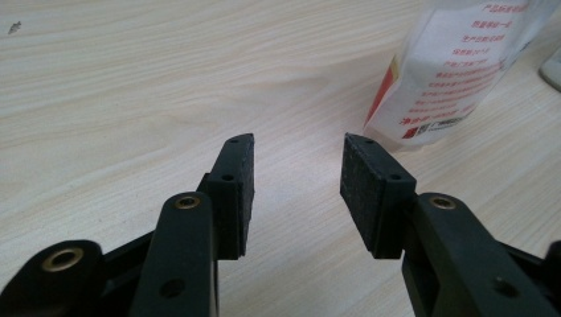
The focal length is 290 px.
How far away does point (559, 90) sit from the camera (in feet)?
0.84

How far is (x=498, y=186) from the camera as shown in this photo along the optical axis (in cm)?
18.3

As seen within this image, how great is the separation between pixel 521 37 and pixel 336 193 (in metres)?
0.12

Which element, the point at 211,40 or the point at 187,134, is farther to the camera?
the point at 211,40

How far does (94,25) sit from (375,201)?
0.824ft

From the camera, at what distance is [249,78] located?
211mm

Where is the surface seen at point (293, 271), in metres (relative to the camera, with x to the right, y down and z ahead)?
(0.006, 0.054, 0.137)

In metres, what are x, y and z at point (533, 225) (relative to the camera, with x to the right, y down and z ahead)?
(0.151, 0.040, 0.170)

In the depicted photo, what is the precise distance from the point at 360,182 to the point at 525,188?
0.16m

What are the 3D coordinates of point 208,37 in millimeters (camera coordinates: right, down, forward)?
(-58, -98, 232)

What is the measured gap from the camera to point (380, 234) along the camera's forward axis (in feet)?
0.27

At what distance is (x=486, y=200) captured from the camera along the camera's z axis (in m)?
0.18

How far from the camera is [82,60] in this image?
0.654 ft

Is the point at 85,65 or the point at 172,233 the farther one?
the point at 85,65

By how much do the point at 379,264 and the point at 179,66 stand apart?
184mm

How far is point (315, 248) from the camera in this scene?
14.5cm

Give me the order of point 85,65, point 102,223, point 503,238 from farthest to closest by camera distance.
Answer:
point 85,65 → point 503,238 → point 102,223

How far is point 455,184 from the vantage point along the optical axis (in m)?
0.18

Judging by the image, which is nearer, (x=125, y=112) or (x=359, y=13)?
(x=125, y=112)

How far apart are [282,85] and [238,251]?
15.1 centimetres

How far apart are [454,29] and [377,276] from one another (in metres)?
0.12

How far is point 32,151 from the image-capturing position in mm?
155

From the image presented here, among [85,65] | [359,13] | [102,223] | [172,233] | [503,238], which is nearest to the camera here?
[172,233]
